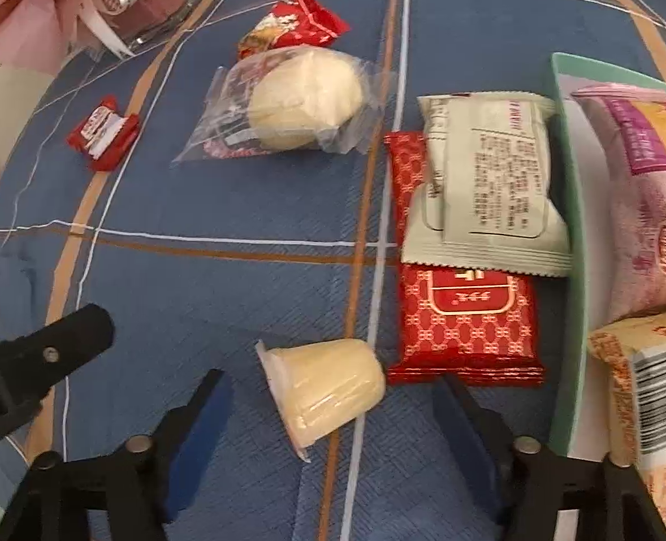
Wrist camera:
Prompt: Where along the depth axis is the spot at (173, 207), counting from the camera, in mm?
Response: 191 mm.

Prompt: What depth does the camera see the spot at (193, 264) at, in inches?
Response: It's 6.8 in away.

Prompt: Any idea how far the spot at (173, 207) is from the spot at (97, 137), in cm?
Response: ~11.5 cm

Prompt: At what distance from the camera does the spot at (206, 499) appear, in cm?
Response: I'd estimate 13.1 cm.

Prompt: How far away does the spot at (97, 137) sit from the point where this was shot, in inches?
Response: The spot at (97, 137) sits about 8.4 in away.

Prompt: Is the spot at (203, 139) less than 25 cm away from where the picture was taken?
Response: yes

